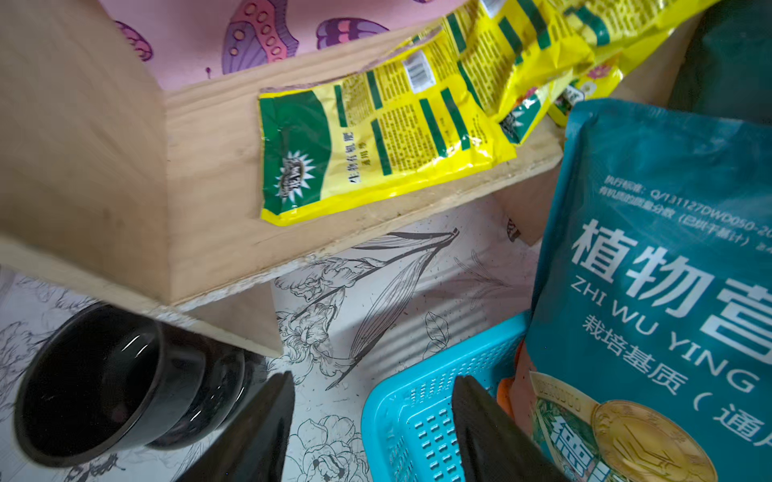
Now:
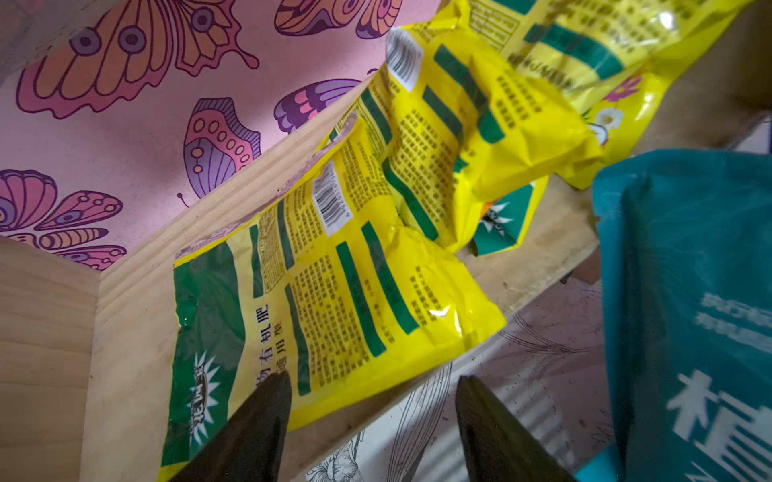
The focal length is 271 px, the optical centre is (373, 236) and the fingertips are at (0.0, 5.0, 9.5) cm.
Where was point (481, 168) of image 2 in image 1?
[528, 67]
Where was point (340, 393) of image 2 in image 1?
[413, 177]
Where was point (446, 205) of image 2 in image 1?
[494, 94]
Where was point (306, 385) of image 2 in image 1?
[389, 171]
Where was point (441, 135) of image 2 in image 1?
[503, 50]
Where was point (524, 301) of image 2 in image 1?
[517, 174]
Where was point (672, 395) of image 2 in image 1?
[576, 239]
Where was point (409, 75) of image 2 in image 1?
[493, 7]
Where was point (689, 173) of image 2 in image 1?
[617, 114]
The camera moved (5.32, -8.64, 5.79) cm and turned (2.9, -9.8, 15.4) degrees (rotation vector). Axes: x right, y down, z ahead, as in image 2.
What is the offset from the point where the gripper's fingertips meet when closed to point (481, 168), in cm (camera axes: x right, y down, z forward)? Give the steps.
In image 1: (528, 67)
Lens distortion: small, but non-square pixels can throw off triangulation
Estimated depth ≈ 8.2 cm
Right of the camera ≈ 3.3 cm
Down from the camera ≈ -1.9 cm
From the fingertips = (right, down, depth) - fingertips = (3.3, -1.9, 8.2) - (0.0, 5.0, 9.5) = (3.3, -6.9, -1.3) cm
Would closing now pinch that exact spot? no
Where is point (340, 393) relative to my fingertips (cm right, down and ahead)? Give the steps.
In image 1: (413, 177)
Lens distortion: small
Corrected for the turn = (413, 177) rotated by (-2.9, 9.8, -15.4) degrees = (445, 174)
Parallax in y = 174 - 393 = -219 px
Pixels from centre = 174 - 236 = -62 px
Depth = (focal length * move down - pixels from centre * move ahead) / parallax = (271 * (-8.64) - (-62) * 5.79) / (-219) = (-2341.44 - (-358.98)) / (-219) = -1982.46 / (-219) = 9.1 cm
Right of the camera ≈ -1.1 cm
Down from the camera ≈ 4.9 cm
From the fingertips = (right, down, depth) - fingertips = (-1.1, 4.9, 9.1) - (0.0, 5.0, 9.5) = (-1.1, -0.1, -0.4) cm
Would closing now pinch that exact spot? yes
